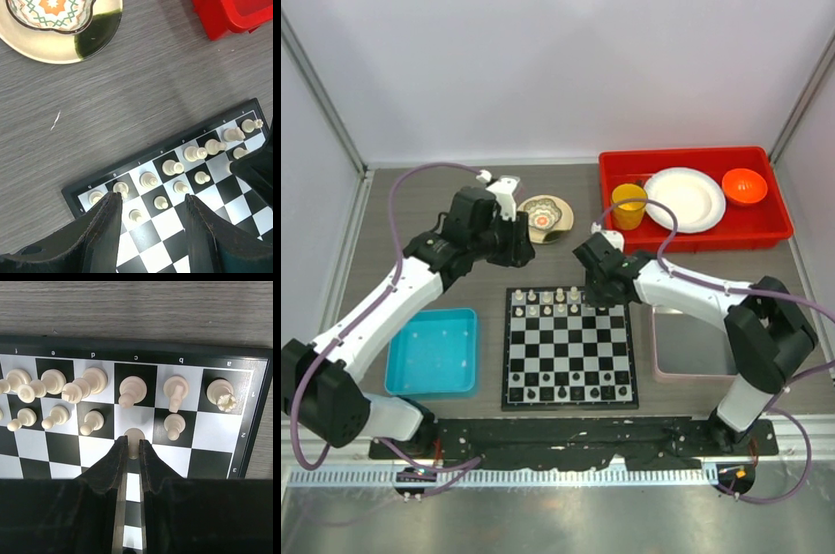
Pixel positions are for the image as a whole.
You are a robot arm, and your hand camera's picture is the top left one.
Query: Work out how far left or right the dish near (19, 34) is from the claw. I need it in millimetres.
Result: left 147 millimeters
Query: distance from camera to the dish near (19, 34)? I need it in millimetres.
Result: about 295 millimeters
